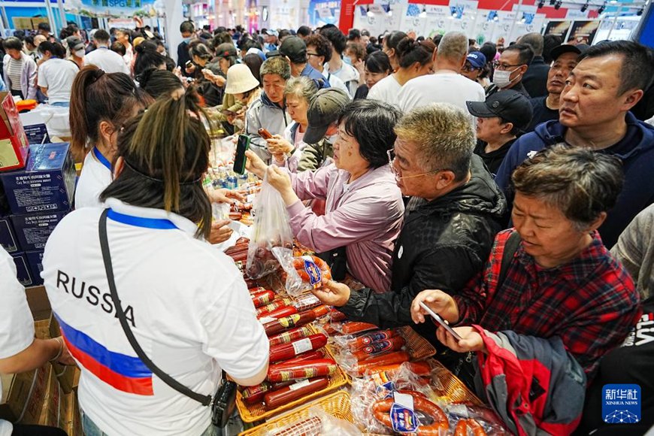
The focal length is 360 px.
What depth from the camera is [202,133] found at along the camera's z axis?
1.02m

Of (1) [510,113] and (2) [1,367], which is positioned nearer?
(2) [1,367]

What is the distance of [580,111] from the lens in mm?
1988

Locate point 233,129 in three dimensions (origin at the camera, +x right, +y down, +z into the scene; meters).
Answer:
(-1.42, -1.34, 5.55)

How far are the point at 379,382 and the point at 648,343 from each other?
0.97 m

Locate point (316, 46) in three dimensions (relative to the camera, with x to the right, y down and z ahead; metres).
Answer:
(-0.15, -2.43, 5.17)

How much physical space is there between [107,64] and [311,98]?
17.2 ft

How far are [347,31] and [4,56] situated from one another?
1017cm

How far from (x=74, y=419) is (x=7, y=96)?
2.01 metres

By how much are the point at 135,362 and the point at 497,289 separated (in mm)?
1361

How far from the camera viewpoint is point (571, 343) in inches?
52.7

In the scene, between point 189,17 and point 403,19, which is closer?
point 403,19

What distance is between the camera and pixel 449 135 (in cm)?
157

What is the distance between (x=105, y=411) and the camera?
1214mm

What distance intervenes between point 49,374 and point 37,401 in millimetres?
212

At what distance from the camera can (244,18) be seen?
21453 millimetres

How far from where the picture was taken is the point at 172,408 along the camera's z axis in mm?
1156

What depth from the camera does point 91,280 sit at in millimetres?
1002

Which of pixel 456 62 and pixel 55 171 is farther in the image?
pixel 456 62

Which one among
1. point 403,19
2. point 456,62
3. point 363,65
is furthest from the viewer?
point 403,19

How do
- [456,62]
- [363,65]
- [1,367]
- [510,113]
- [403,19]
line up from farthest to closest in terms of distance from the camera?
[403,19], [363,65], [456,62], [510,113], [1,367]

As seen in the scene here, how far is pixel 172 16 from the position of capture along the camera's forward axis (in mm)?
11023

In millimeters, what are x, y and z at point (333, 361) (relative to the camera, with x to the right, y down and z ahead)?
(29, 647, 1647)
